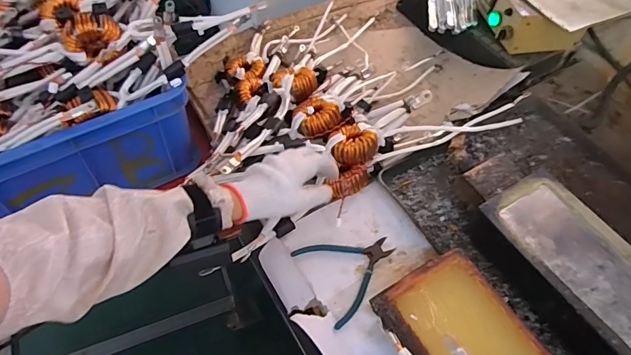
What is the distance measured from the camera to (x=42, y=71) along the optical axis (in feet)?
1.95

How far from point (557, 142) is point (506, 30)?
252 millimetres

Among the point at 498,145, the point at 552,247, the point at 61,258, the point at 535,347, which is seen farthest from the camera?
the point at 498,145

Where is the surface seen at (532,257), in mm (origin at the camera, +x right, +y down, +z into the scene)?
(282, 104, 539)

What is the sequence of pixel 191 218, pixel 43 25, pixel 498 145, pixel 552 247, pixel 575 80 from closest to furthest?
pixel 191 218 → pixel 552 247 → pixel 43 25 → pixel 498 145 → pixel 575 80

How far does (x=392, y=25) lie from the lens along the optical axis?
100.5cm

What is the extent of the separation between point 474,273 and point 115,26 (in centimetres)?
60.9

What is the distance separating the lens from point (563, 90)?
0.89m

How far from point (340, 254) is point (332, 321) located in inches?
4.03

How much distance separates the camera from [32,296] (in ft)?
1.00

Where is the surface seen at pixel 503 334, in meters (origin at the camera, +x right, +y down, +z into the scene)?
(0.230, 0.193, 0.506)

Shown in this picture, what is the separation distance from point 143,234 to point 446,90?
26.80 inches

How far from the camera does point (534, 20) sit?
2.562 ft

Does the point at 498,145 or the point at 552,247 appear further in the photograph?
the point at 498,145

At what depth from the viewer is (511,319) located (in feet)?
1.69

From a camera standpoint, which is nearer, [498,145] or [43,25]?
[43,25]

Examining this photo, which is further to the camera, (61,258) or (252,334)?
(252,334)

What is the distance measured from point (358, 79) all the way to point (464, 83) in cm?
23.9

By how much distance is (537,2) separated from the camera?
0.80 metres

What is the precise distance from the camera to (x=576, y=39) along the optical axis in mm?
837

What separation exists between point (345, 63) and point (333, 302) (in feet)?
1.72

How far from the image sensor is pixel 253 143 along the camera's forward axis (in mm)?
640

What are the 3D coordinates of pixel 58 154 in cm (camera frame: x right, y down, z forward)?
(-35.7, -3.3, 57.3)
